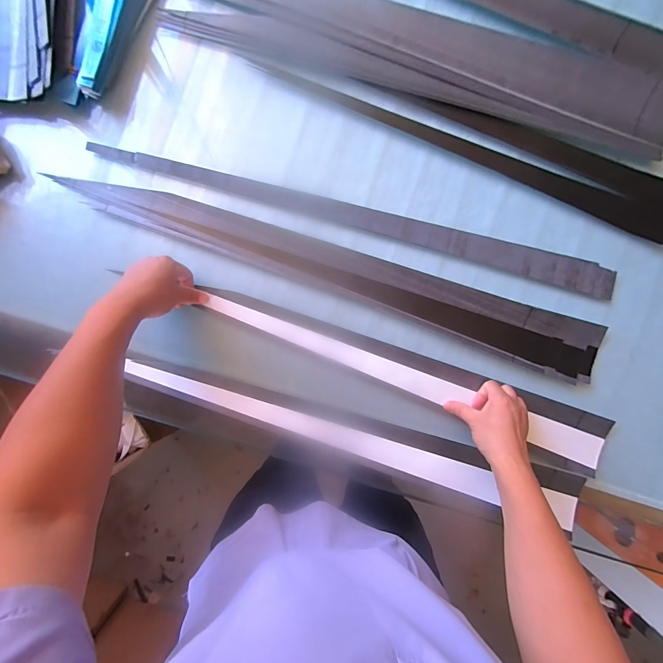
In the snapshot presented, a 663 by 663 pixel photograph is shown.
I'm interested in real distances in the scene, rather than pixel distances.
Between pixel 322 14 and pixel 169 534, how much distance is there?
1708 mm

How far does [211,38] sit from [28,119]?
32.6 centimetres

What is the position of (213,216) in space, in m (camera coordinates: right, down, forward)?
(-0.185, -0.180, 0.485)

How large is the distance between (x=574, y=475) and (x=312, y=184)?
619 millimetres

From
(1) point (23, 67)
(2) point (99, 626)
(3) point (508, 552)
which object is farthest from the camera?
(2) point (99, 626)

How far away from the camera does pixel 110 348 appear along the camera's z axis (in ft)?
1.07

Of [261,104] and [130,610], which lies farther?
[130,610]

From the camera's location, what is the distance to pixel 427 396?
49.3cm

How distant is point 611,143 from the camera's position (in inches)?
19.44

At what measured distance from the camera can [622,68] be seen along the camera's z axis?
508 millimetres

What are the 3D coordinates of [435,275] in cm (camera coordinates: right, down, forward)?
(16.7, -9.1, 50.0)

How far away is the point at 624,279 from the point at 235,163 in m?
0.66

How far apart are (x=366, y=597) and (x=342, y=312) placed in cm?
34.5

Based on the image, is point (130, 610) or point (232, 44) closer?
point (232, 44)

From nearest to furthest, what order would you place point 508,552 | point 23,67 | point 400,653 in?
point 400,653 → point 508,552 → point 23,67

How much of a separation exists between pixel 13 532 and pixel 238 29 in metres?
0.69

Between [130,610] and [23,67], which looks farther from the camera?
[130,610]

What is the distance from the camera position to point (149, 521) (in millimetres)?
1290

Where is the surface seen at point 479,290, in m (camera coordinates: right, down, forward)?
(0.239, -0.067, 0.501)

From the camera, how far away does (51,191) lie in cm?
48.3

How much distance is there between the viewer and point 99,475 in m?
0.28

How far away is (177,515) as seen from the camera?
129.4 centimetres

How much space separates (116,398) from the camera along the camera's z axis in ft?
1.09
